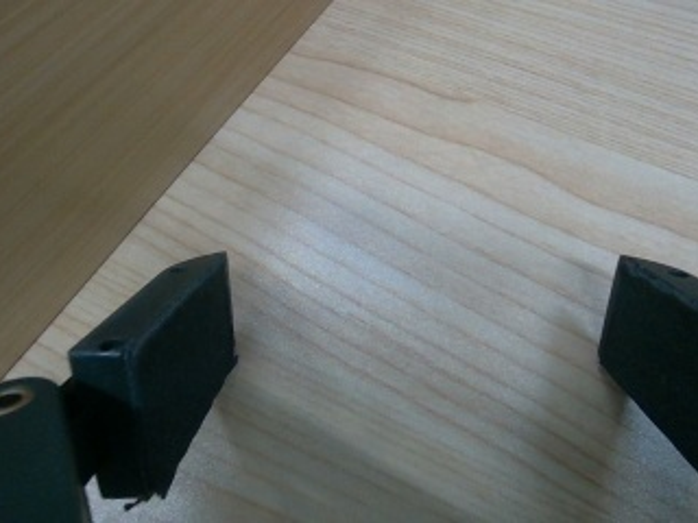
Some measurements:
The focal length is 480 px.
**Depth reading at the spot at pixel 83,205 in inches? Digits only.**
4.1

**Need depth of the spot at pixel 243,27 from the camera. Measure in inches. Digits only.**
5.0

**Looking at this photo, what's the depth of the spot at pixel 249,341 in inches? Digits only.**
4.2

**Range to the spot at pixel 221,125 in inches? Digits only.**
5.3

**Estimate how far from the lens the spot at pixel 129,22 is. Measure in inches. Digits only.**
3.9

